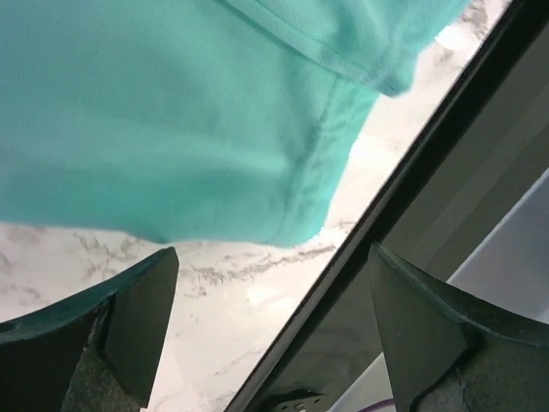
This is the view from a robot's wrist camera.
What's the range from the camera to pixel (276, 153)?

175 mm

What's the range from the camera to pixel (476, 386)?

70 mm

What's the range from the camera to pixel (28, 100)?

120 mm

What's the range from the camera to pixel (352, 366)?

370 mm

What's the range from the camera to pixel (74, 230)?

156 mm

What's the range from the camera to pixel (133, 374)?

103 mm

